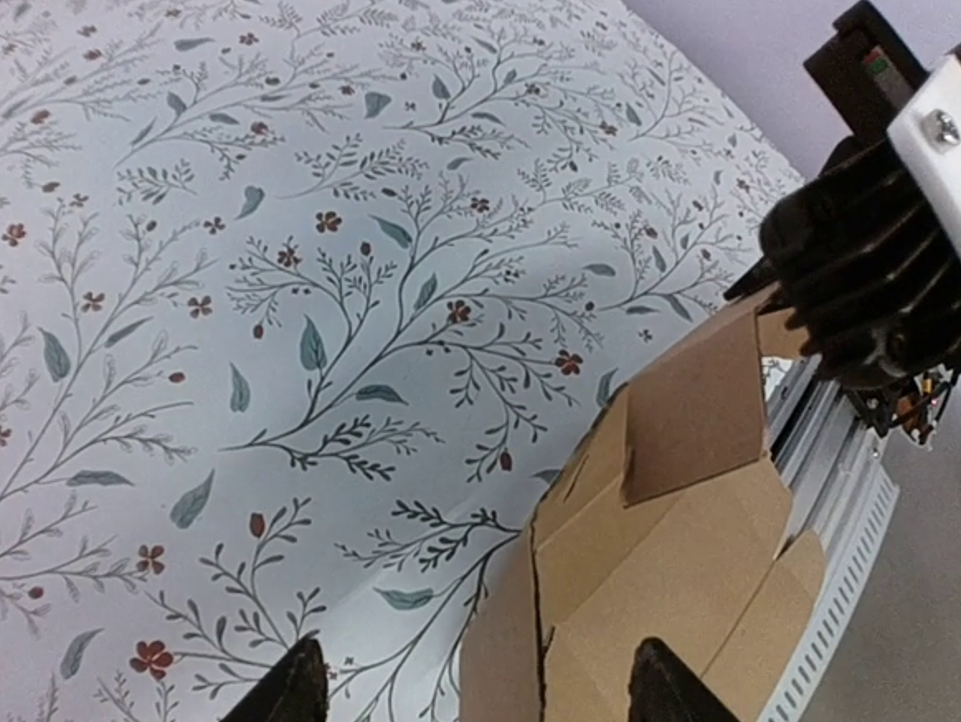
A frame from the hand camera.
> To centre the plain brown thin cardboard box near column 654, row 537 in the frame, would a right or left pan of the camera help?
Right
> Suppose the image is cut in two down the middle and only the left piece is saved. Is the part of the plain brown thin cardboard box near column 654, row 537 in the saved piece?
No
